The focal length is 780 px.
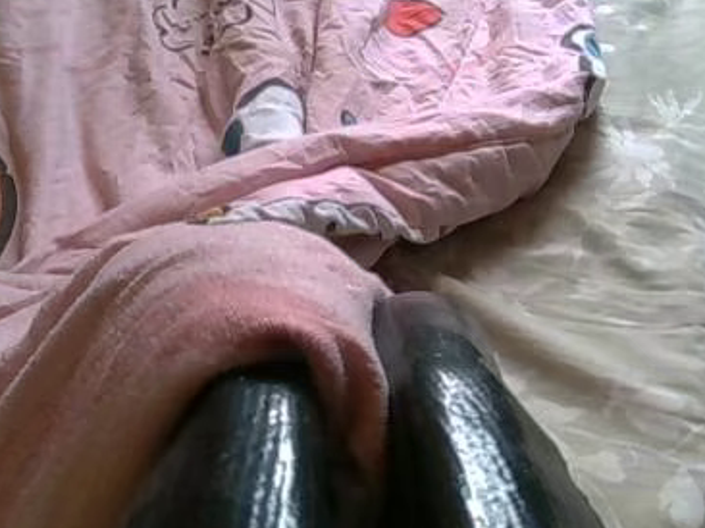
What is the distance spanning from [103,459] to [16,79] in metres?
0.57

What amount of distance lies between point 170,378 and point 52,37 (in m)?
0.63

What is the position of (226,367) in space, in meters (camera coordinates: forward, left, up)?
(0.066, 0.011, -0.009)

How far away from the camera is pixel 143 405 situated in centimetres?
6.8

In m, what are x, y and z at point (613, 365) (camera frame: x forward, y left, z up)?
(0.448, -0.150, -0.059)

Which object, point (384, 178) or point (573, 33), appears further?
point (573, 33)

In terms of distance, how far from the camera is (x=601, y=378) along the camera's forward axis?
17.34 inches

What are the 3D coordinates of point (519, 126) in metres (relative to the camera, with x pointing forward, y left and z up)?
(0.513, -0.108, 0.090)

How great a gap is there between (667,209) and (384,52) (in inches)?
10.05

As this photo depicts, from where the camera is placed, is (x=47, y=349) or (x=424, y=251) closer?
(x=47, y=349)

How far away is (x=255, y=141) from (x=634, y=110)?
328mm

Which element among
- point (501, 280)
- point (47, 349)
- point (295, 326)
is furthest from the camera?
point (501, 280)

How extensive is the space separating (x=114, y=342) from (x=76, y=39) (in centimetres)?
61.1

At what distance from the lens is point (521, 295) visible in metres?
0.48

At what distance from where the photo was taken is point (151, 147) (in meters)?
0.54

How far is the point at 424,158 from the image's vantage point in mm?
475

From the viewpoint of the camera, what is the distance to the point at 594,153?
591 millimetres

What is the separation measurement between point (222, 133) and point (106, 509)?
496mm

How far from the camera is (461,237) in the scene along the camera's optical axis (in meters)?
0.51

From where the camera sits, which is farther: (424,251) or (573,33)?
(573,33)

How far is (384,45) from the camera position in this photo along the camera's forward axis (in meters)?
0.65

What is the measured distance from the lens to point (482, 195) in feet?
1.63

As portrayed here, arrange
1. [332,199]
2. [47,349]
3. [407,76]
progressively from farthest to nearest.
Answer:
[407,76]
[332,199]
[47,349]
